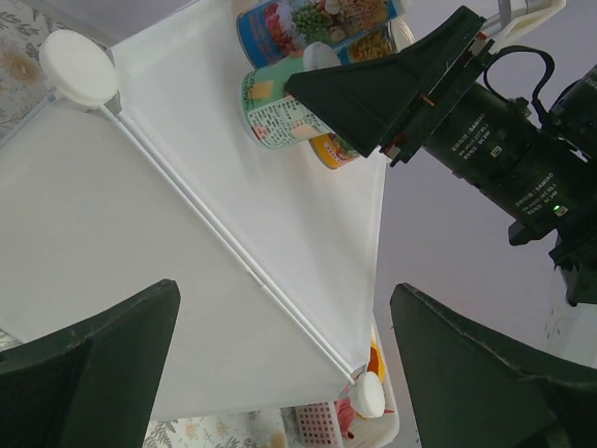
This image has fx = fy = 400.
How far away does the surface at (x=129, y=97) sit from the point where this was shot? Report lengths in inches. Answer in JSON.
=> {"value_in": 8.3}
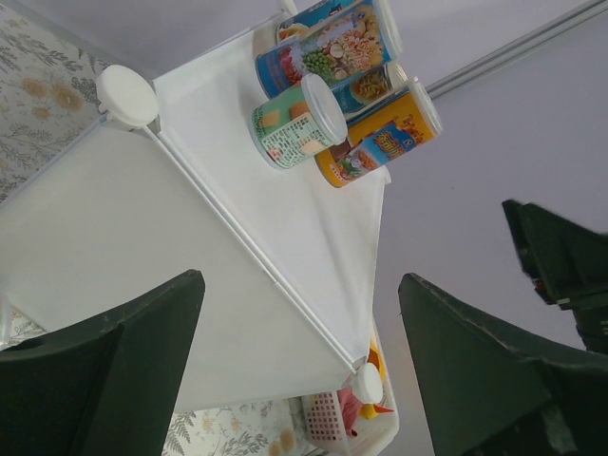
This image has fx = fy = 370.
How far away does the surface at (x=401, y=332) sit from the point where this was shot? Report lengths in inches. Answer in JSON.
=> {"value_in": 34.8}
